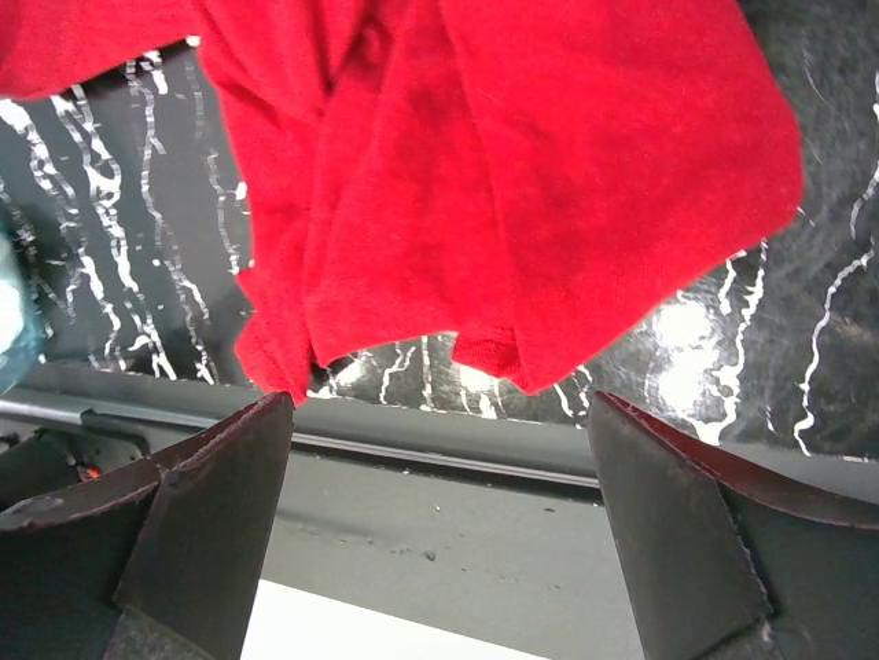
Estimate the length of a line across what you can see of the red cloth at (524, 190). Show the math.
True span ≈ 24.5 cm
Endpoints: (251, 200), (801, 180)
Apparent span = √((801 - 251)² + (200 - 180)²) = 550 px
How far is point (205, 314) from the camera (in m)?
0.33
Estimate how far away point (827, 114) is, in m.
0.18
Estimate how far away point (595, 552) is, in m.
0.28
